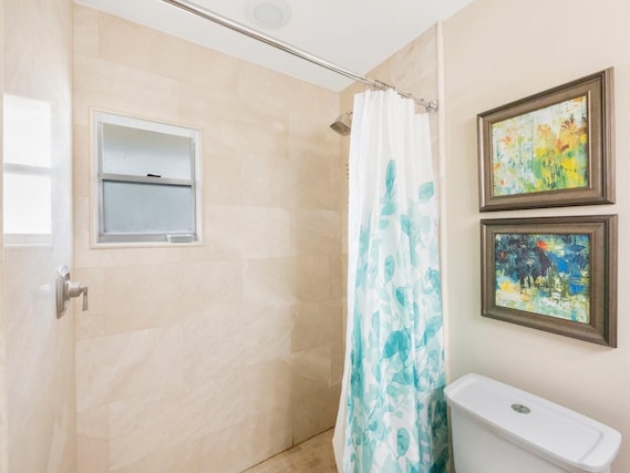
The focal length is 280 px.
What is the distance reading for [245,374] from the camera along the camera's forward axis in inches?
63.6

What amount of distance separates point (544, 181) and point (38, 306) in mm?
1476

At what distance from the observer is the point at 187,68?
1.47 m

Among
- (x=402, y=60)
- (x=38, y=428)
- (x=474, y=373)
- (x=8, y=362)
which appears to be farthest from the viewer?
(x=402, y=60)

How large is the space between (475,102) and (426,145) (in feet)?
0.80

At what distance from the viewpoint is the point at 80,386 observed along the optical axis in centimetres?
127

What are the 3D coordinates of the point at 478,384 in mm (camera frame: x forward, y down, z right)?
(1048, 562, 623)

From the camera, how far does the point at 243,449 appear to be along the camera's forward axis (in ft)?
5.26

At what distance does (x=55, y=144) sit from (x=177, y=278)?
0.75 meters

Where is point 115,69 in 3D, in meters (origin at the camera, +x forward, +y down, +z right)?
(1.32, -0.75, -0.89)

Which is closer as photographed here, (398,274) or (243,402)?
(398,274)

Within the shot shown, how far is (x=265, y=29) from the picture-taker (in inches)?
54.7

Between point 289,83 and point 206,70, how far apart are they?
492 mm

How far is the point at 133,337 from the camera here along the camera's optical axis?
4.43 ft

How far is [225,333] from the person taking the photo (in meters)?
1.56

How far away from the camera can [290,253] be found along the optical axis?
178 centimetres

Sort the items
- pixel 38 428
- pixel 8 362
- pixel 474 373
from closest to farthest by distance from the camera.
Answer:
pixel 8 362, pixel 38 428, pixel 474 373

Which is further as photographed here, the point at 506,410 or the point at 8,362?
the point at 506,410

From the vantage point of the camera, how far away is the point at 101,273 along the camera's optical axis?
1.29 meters

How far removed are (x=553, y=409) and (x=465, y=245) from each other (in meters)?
0.62

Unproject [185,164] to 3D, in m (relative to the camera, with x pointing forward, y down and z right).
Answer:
(1.50, -0.37, -0.67)

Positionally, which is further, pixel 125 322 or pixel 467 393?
pixel 125 322

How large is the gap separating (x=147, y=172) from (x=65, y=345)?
31.4 inches
